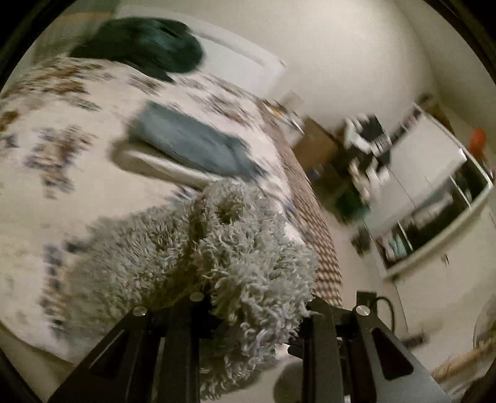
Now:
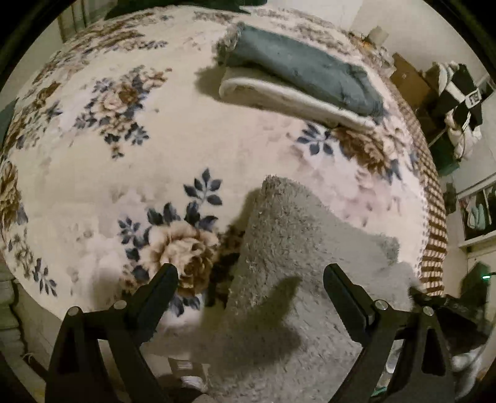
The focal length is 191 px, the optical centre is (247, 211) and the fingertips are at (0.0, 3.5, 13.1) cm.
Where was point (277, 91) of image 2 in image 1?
[158, 163]
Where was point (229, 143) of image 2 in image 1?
[120, 201]
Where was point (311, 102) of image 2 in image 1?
[183, 171]
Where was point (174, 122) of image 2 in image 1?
[89, 181]
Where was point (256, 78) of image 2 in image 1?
[146, 153]
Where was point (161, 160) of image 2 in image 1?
[77, 207]
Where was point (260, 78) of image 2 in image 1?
[149, 152]
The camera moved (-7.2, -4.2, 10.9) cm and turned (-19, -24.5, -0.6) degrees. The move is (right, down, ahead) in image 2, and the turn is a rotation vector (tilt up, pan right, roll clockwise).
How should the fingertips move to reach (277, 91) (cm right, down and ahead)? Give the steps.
Same point in image 1: (158, 163)
Lens distortion: too large to triangulate
Depth ≈ 24.7 cm
Right of the camera ≈ 4.5 cm
Down from the camera ≈ -18.1 cm
Offset = (right, down, depth) - fingertips = (4.5, -18.1, 24.7) - (0.0, 3.5, 13.1) = (4.5, -21.6, 11.6) cm
Is that point where the fingertips would close? no
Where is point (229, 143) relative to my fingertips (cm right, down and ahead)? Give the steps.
Same point in image 1: (120, 201)
Lens distortion: too large to triangulate
Depth ≈ 25.0 cm
Right of the camera ≈ -2.5 cm
Down from the camera ≈ -9.2 cm
Offset = (right, down, depth) - fingertips = (-2.5, -9.2, 25.0) - (0.0, 3.5, 13.1) = (-2.5, -12.7, 11.9) cm
Is that point where the fingertips would close? no
